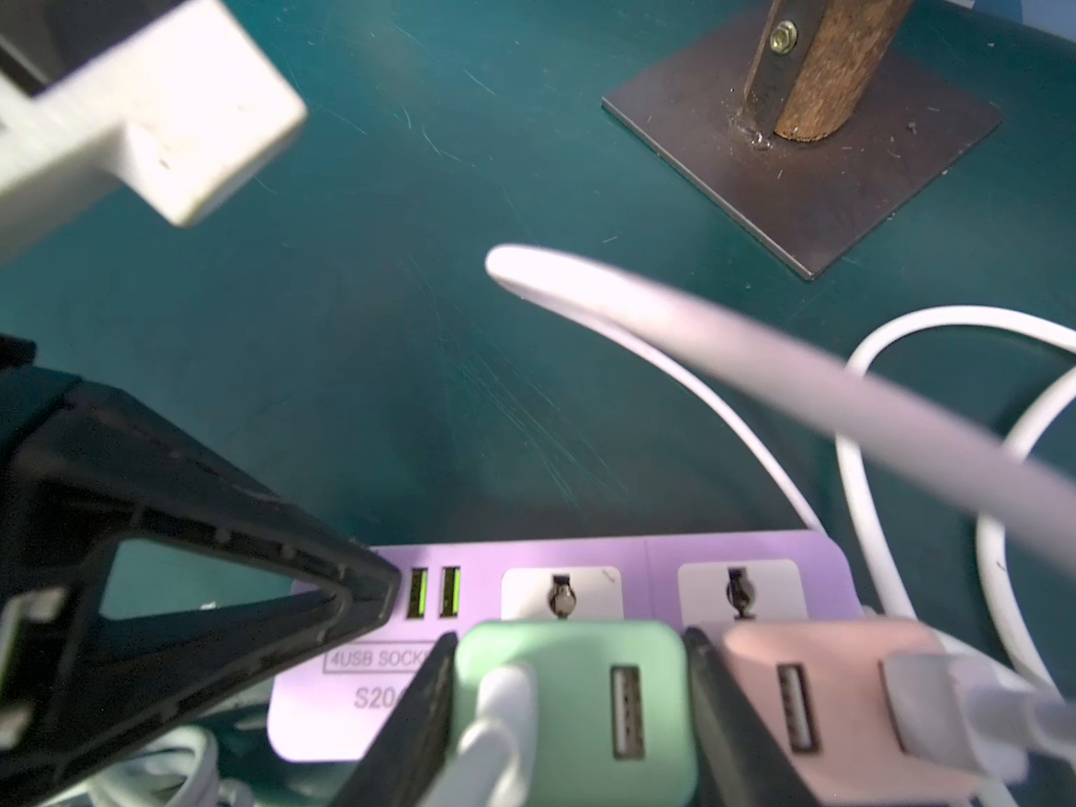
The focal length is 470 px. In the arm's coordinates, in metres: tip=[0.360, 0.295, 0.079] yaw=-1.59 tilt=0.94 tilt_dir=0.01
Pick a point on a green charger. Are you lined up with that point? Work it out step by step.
Green charger: at (581, 758)
Going straight down, the gripper lands at: (587, 669)
Error right in the image ≈ -0.002 m
Error up in the image ≈ -0.012 m
Image right, in the arm's axes = (cos(yaw), sin(yaw)) = (cos(-1.59), sin(-1.59)) = (-0.019, -1.000)
Image up, in the arm's axes = (-sin(yaw), cos(yaw)) = (1.000, -0.019)
Move = error right * image right + error up * image up = -0.002 * (-0.019, -1.000) + (-0.012) * (1.000, -0.019) = (-0.012, 0.002) m
Target = tip + move = (0.360, 0.295) + (-0.012, 0.002) = (0.348, 0.297) m
Distance to move = sqrt((-0.012)^2 + 0.002^2) = 0.012 m
Lined up (within 0.02 m)? 0.012 < 0.02, so yes
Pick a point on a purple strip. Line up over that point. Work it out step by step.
Purple strip: at (747, 549)
Going straight down, the gripper lands at: (587, 669)
Error right in the image ≈ 0.047 m
Error up in the image ≈ 0.029 m
Image right, in the arm's axes = (cos(yaw), sin(yaw)) = (cos(-1.59), sin(-1.59)) = (-0.019, -1.000)
Image up, in the arm's axes = (-sin(yaw), cos(yaw)) = (1.000, -0.019)
Move = error right * image right + error up * image up = 0.047 * (-0.019, -1.000) + 0.029 * (1.000, -0.019) = (0.028, -0.048) m
Target = tip + move = (0.360, 0.295) + (0.028, -0.048) = (0.388, 0.247) m
Distance to move = sqrt(0.028^2 + (-0.048)^2) = 0.056 m
Lined up already (within 0.02 m)? 0.056 >= 0.02, so no
